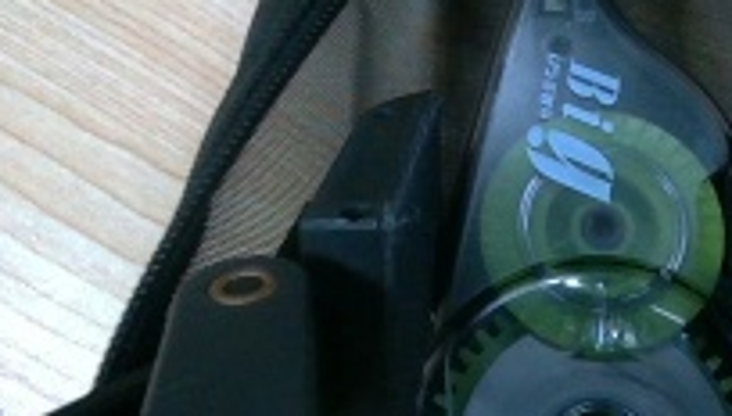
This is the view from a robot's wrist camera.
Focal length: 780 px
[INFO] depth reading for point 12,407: 17.2 centimetres.
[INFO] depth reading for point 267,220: 16.7 centimetres.
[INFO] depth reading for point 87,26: 19.0 centimetres.
